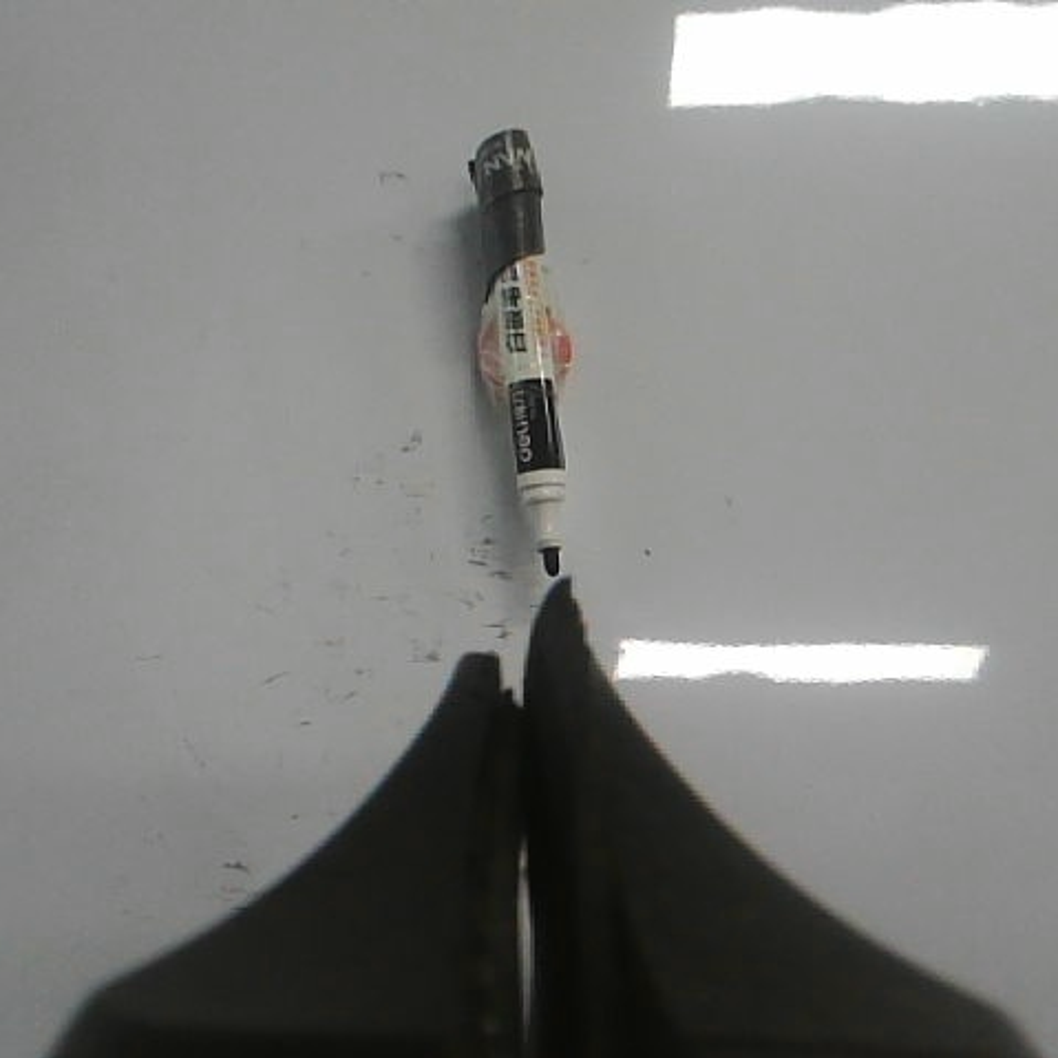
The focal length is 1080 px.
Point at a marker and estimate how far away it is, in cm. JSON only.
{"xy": [524, 367], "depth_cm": 32.4}
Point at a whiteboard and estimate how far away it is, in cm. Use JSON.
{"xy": [89, 334], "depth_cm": 35.3}
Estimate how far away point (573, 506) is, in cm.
34.2
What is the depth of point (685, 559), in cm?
33.8
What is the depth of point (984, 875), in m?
0.318
